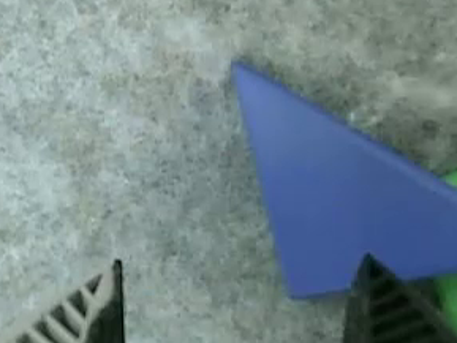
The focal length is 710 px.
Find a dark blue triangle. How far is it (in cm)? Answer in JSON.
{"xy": [343, 199], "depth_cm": 13.3}
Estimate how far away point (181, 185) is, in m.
0.149
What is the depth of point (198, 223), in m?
0.149
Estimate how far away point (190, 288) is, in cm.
14.9
